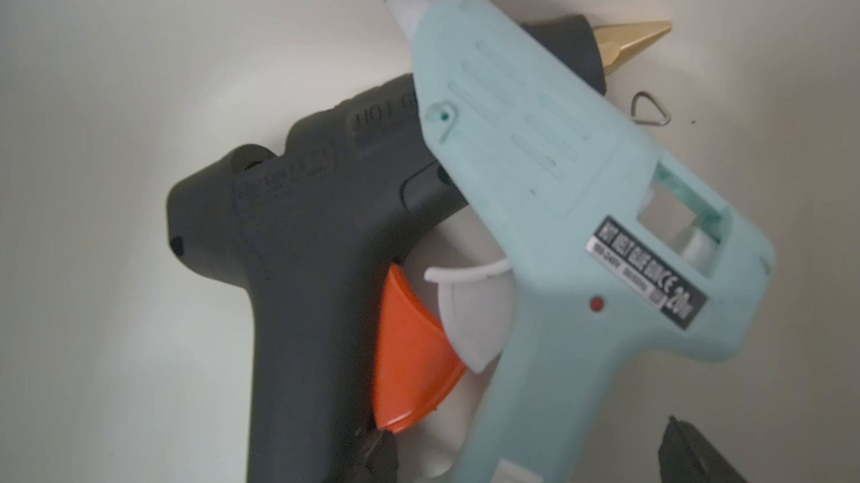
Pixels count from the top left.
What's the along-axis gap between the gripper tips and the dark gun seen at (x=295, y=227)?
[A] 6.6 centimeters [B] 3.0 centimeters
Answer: B
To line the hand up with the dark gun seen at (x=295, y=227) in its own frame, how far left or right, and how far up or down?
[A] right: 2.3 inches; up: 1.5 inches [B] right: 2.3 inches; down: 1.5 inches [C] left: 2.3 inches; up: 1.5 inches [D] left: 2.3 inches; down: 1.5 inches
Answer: C
